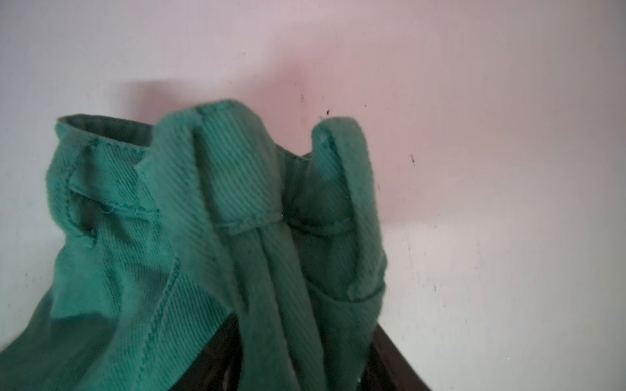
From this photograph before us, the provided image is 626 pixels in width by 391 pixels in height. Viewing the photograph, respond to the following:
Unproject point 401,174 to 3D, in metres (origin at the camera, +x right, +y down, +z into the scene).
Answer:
(0.074, -0.015, 0.164)

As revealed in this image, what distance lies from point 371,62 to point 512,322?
209mm

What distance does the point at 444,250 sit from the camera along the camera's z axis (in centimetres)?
16.2

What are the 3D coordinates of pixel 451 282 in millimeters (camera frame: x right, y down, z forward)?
(110, 60, 162)

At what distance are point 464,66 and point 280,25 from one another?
145 mm

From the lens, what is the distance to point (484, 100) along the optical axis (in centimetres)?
17.0

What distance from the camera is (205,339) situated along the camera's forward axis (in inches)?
3.90

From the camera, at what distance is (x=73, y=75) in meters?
0.154

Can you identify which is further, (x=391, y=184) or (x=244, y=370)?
(x=391, y=184)

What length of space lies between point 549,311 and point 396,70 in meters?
0.204

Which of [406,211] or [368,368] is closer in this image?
[368,368]

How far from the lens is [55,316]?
121mm

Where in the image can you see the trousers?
(202, 202)

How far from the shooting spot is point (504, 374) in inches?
6.28

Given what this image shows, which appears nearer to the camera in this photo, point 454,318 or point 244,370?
point 244,370

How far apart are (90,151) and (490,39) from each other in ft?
0.911

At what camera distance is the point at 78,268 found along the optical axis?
0.394ft

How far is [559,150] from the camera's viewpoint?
0.170 meters
